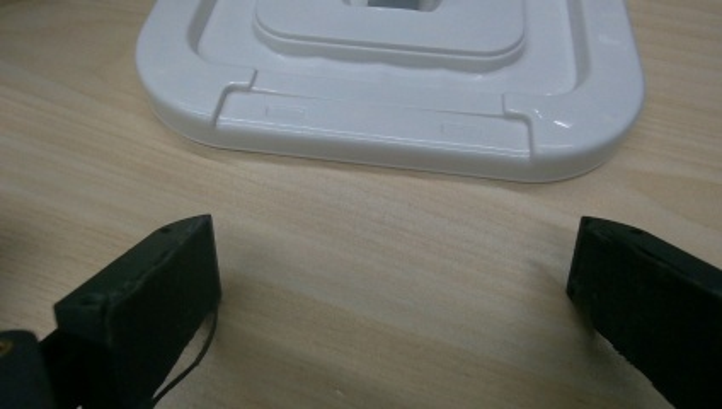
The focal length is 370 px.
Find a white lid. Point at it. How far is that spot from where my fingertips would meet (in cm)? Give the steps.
Where the fingertips would meet: pixel (389, 225), depth ≈ 11.2 cm
White lid: pixel (387, 89), depth ≈ 12.2 cm
Ahead = object depth - fingertip depth = 12.2 - 11.2 = 1.0 cm
Right of the fingertips ≈ 0.0 cm
Down from the fingertips ≈ -4.4 cm
Total distance = √(ahead² + right² + down²) = √(1.0² + 0.0² + (-4.4)²) = 4.5 cm
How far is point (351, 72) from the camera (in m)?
0.129
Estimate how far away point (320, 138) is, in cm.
11.2
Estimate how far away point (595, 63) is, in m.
0.120
